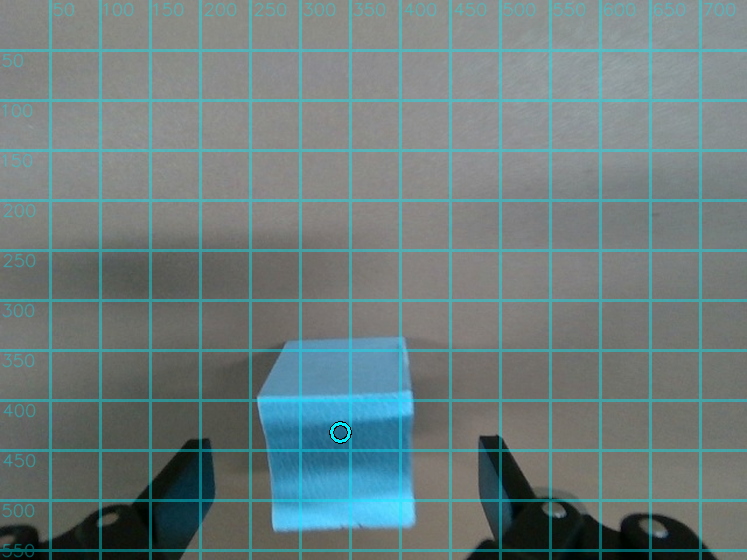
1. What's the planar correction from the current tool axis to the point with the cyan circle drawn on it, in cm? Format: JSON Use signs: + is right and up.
{"right_cm": -0.2, "up_cm": 0.9}
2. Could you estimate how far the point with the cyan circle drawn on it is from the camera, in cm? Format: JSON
{"value_cm": 15.5}
